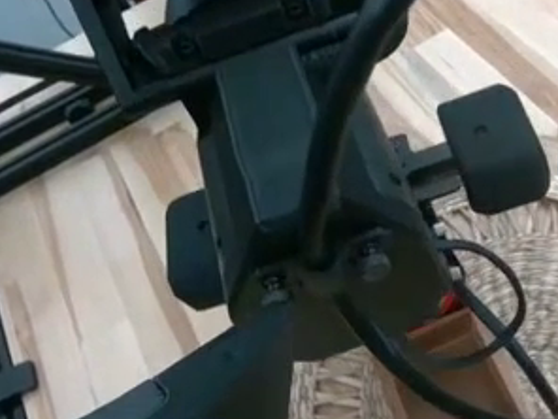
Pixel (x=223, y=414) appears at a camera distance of 0.074 m.
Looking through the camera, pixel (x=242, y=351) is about 0.086 m away.
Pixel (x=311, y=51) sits 0.171 m from the camera.
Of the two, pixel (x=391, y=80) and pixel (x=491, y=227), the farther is pixel (x=391, y=80).
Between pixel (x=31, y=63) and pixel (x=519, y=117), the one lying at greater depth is pixel (x=31, y=63).
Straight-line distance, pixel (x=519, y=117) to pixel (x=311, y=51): 0.143 m.
